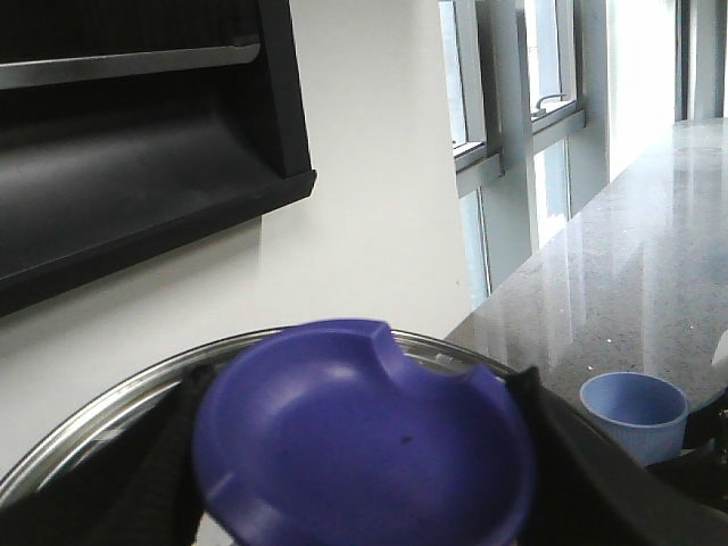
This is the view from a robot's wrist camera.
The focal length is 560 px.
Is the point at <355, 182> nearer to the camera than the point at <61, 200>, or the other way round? the point at <61, 200>
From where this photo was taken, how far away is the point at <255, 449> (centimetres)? ~8.9 cm
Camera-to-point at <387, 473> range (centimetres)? ~8.9 cm
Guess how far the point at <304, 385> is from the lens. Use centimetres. ~10.1 cm
